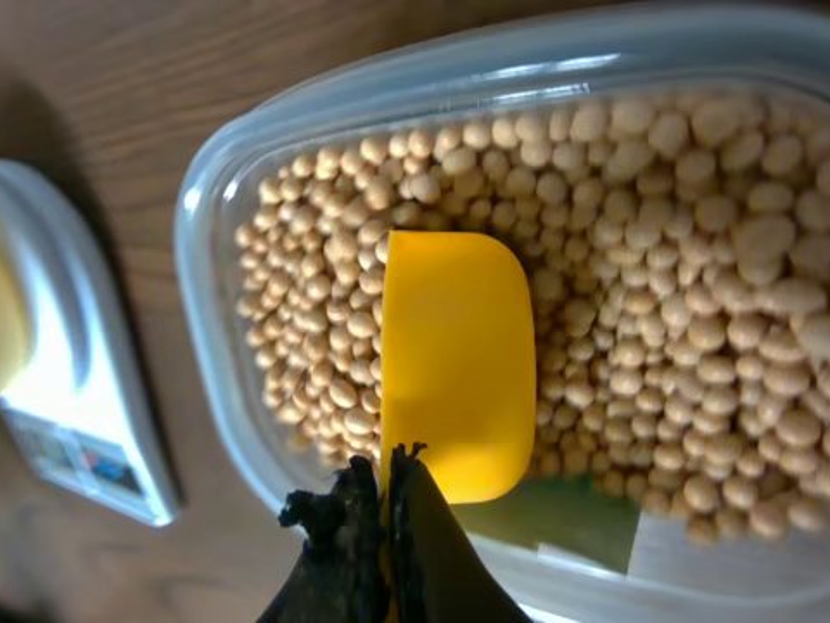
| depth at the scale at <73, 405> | 12.9 in |
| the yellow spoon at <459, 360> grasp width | 1.2 in |
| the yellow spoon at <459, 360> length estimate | 2.2 in |
